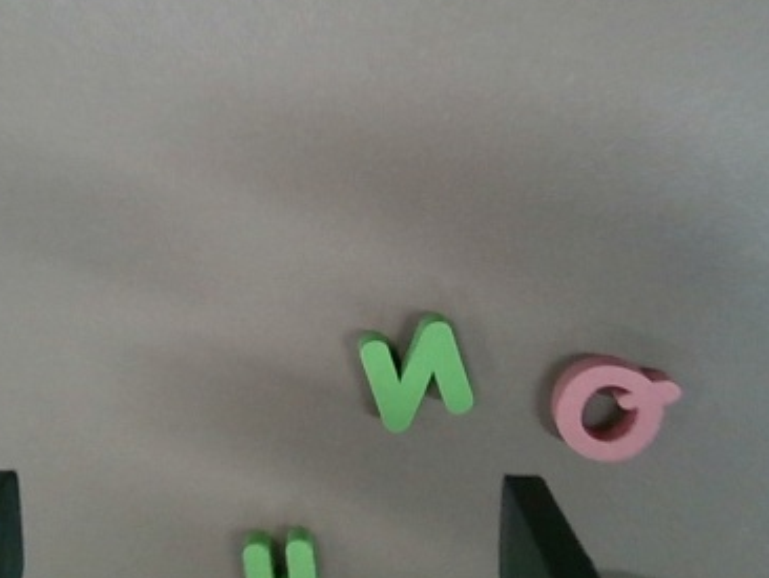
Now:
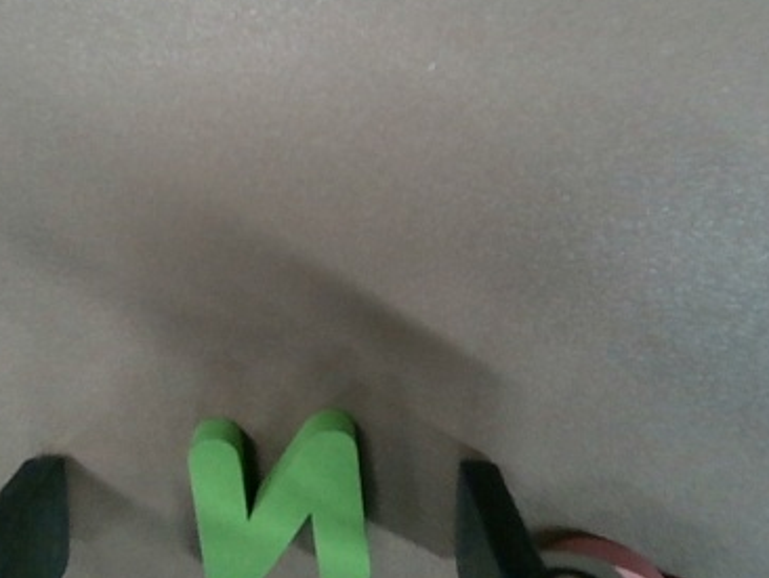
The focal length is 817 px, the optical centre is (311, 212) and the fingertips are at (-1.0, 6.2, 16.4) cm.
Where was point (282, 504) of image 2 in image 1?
[416, 370]
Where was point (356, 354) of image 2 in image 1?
[437, 279]
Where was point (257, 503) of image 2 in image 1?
[403, 372]
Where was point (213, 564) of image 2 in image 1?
[384, 410]
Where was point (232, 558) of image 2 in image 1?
[394, 405]
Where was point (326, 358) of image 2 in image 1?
[423, 284]
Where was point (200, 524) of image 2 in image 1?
[373, 390]
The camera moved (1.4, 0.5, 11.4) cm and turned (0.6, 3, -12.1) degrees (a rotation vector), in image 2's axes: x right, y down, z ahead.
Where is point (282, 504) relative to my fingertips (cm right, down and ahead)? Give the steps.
In image 1: (416, 370)
Lens distortion: small
Corrected for the turn = (416, 370) rotated by (-0.6, -3, 12.1) degrees = (337, 392)
Parallax in y = 392 - 504 = -112 px
Pixels from centre = 392 - 212 = 180 px
Depth = (focal length * move down - pixels from centre * move ahead) / parallax = (817 * 0.5 - 180 * 11.4) / (-112) = (408.5 - 2052) / (-112) = -1643.5 / (-112) = 14.7 cm
Right of the camera = (x - centre x) * depth / focal length = (282 - 311) * 14.7 / 817 = -0.5 cm
Down from the camera = (y - centre y) * depth / focal length = (504 - 212) * 14.7 / 817 = 5.3 cm
From the fingertips = (right, down, depth) - fingertips = (-0.5, 5.3, 14.7) - (-1.0, 6.2, 16.4) = (0.5, -0.9, -1.7) cm
Would the fingertips close on that exact spot? maybe
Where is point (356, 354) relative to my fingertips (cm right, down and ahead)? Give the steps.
In image 1: (437, 279)
Lens distortion: small
Corrected for the turn = (437, 279) rotated by (-0.6, -3, 12.1) degrees = (376, 307)
Parallax in y = 307 - 354 = -47 px
Pixels from centre = 307 - 212 = 95 px
Depth = (focal length * move down - pixels from centre * move ahead) / parallax = (817 * 0.5 - 95 * 11.4) / (-47) = (408.5 - 1083) / (-47) = -674.5 / (-47) = 14.4 cm
Right of the camera = (x - centre x) * depth / focal length = (356 - 311) * 14.4 / 817 = 0.8 cm
Down from the camera = (y - centre y) * depth / focal length = (354 - 212) * 14.4 / 817 = 2.5 cm
From the fingertips = (right, down, depth) - fingertips = (0.8, 2.5, 14.4) - (-1.0, 6.2, 16.4) = (1.8, -3.7, -2.0) cm
Would the fingertips close on that exact spot? no
